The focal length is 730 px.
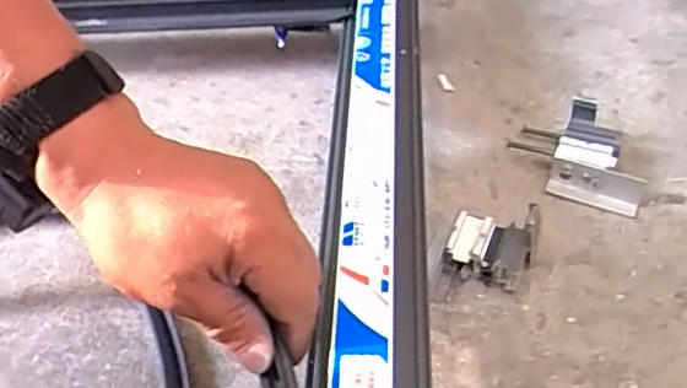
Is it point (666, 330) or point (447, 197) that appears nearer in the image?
point (666, 330)

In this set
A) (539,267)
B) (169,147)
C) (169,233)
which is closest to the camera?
(169,233)

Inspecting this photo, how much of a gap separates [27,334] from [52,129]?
0.24 m

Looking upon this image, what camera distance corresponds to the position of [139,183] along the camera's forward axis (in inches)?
12.73

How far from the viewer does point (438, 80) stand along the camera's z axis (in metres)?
0.68

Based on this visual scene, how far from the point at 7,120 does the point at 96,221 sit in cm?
5.7

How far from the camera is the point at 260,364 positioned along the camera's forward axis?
1.141 feet

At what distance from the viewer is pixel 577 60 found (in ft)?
2.20

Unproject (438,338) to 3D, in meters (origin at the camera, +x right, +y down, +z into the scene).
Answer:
(0.061, 0.093, 0.469)

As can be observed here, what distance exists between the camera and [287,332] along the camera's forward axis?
34.2cm

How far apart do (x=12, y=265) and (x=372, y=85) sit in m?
0.30

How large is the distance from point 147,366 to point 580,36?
0.50m

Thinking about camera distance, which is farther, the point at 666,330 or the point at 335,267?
the point at 666,330

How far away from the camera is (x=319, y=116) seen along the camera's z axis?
663 millimetres

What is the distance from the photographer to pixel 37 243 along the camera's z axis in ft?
1.85

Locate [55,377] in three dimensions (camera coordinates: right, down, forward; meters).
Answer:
(-0.187, 0.119, 0.472)

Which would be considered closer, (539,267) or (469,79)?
(539,267)

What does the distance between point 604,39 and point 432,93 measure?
169 mm

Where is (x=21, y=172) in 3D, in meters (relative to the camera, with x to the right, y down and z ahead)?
(-0.146, -0.010, 0.330)

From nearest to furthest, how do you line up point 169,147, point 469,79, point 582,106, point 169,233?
point 169,233
point 169,147
point 582,106
point 469,79

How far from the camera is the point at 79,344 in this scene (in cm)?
48.9

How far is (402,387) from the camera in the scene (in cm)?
45.2

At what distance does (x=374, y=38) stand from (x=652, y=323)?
27.6cm
